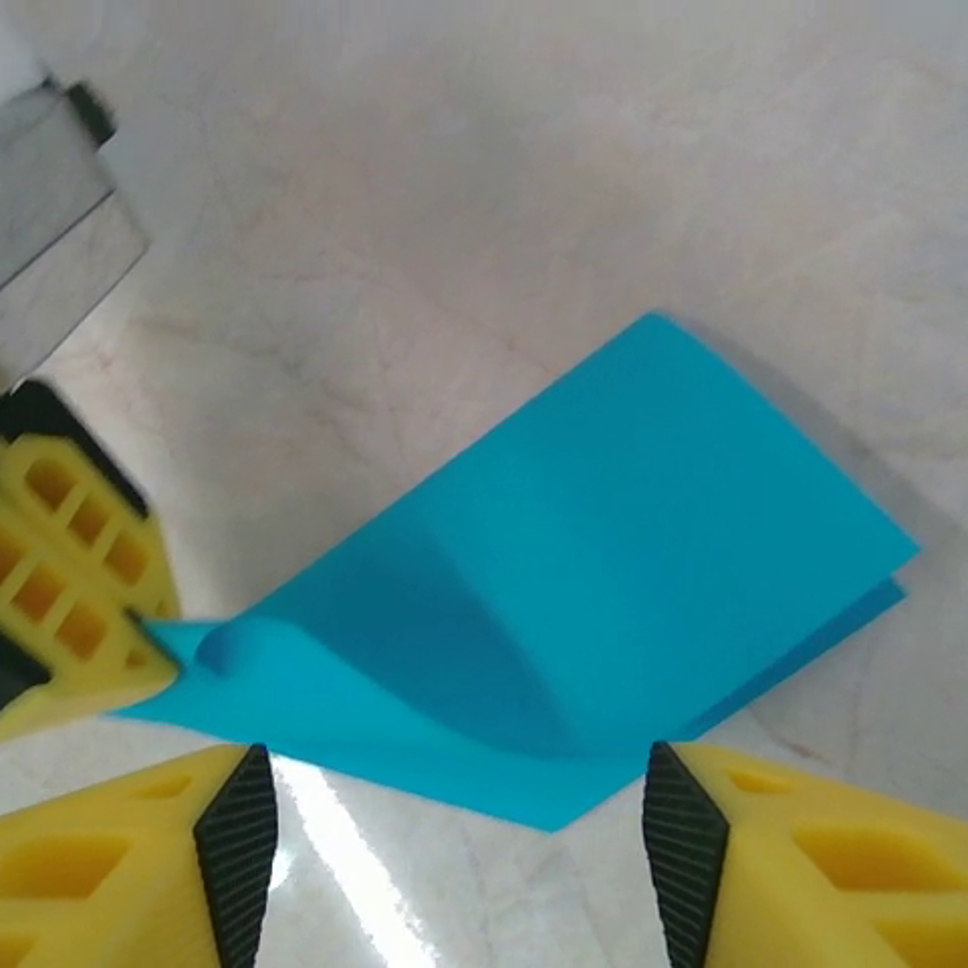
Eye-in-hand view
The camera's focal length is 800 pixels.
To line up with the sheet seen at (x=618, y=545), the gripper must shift right.
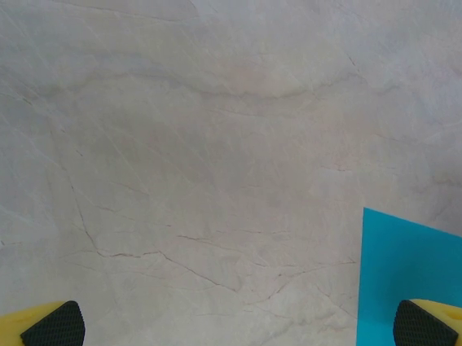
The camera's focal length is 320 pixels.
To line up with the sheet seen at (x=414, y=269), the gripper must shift right.
